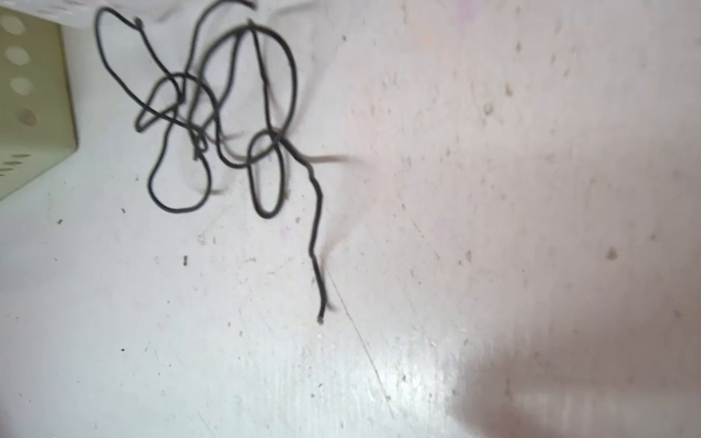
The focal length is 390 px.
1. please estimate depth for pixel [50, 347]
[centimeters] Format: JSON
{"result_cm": 28.6}
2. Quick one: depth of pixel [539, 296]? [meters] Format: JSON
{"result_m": 0.092}
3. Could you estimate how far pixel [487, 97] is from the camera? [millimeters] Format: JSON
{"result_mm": 101}
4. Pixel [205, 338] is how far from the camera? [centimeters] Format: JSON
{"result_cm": 17.7}
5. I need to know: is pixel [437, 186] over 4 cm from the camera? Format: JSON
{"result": true}
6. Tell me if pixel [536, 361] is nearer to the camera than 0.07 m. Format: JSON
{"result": false}
